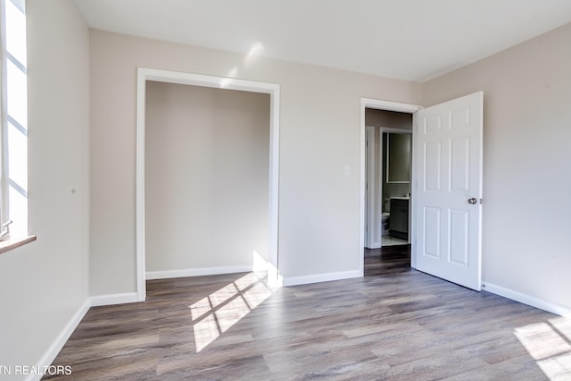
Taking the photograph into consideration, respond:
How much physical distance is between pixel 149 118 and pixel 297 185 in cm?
185

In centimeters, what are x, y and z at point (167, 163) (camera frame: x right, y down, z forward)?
(-137, -32, 350)

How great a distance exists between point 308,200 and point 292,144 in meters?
0.64

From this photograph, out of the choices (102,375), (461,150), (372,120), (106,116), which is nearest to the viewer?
(102,375)

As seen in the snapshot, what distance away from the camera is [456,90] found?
11.4 ft

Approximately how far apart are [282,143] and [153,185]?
1570 mm

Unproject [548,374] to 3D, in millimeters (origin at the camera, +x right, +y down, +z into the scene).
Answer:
(1529, 1067, 1754)

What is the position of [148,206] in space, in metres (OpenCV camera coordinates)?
(-1.58, 0.19, 3.45)

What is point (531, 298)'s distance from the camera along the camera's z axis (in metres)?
2.76

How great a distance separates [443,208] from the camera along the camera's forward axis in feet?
11.5

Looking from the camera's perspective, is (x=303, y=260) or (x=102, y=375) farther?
(x=303, y=260)

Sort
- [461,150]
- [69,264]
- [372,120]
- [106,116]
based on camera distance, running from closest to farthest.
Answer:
[69,264]
[106,116]
[461,150]
[372,120]

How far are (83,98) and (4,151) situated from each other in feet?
3.86

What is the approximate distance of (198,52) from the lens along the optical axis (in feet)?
9.61

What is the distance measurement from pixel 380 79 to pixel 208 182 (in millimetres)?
2462

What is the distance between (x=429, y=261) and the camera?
373 cm

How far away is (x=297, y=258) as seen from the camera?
3.32 meters

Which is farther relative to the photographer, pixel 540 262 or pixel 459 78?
pixel 459 78

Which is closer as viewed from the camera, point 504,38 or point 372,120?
point 504,38

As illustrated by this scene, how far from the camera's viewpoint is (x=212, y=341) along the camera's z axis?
208 centimetres

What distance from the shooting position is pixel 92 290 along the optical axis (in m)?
2.64

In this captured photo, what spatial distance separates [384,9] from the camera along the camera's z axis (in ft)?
7.58

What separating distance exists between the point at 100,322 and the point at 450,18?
3682 mm
